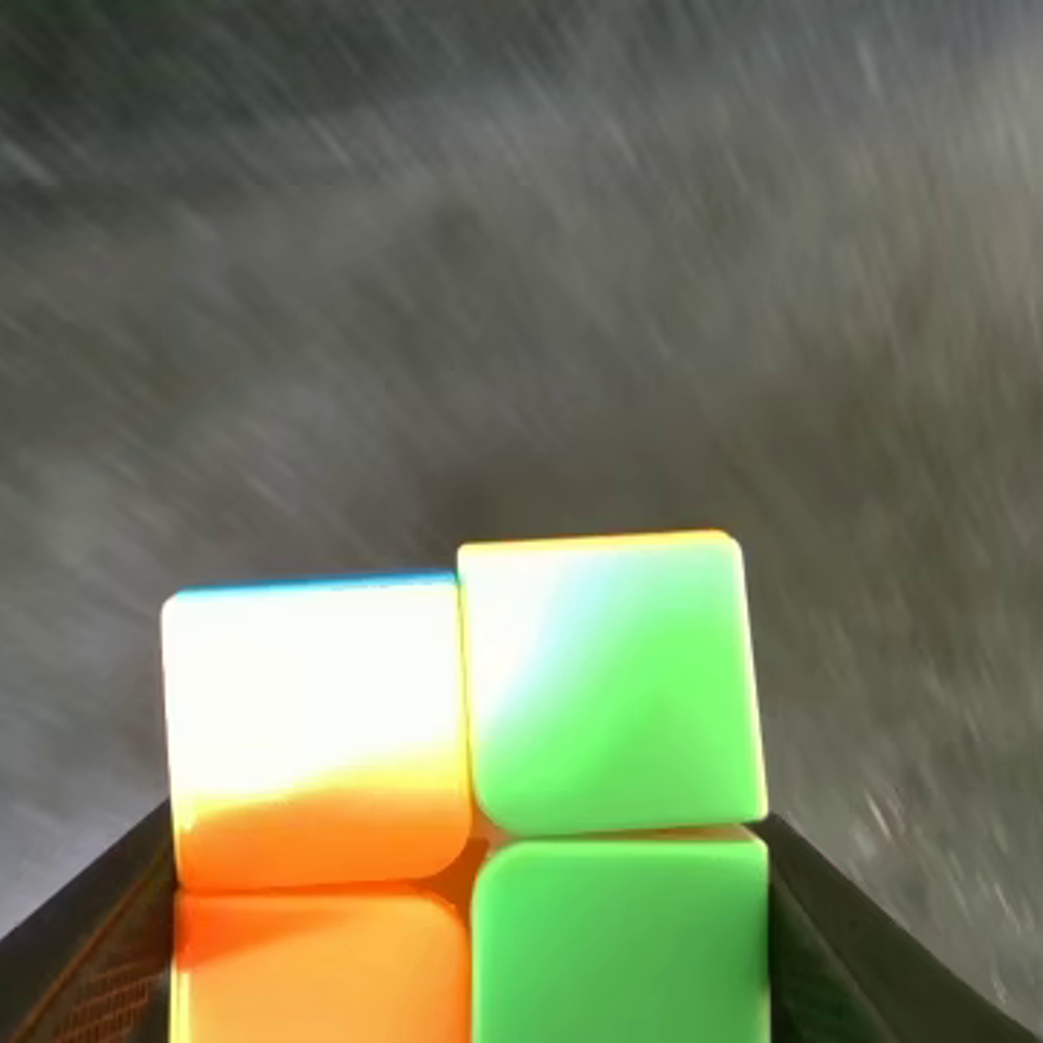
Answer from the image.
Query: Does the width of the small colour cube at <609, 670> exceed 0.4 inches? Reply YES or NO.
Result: YES
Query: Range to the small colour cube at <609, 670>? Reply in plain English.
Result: Maybe 3.6 inches.
